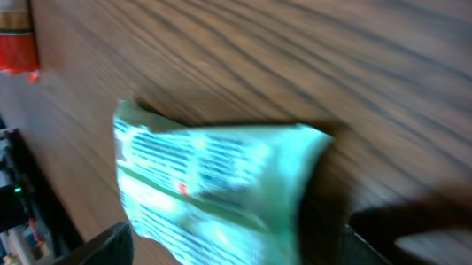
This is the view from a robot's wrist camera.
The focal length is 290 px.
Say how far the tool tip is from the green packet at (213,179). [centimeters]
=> 2.1 centimeters.
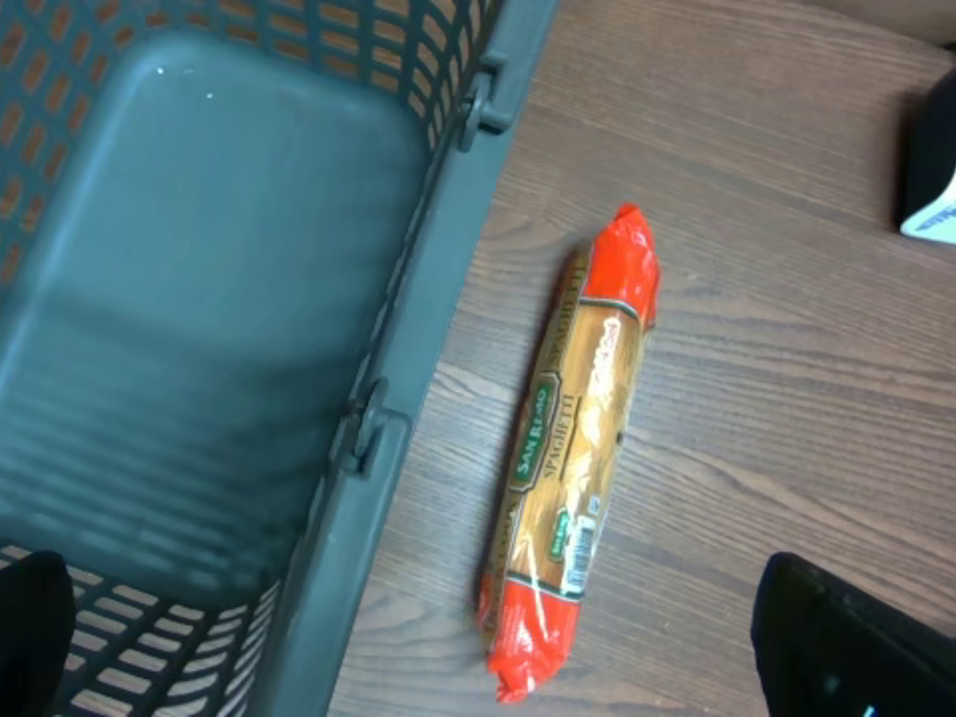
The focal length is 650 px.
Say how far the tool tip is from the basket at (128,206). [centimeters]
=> 41.6 centimeters.
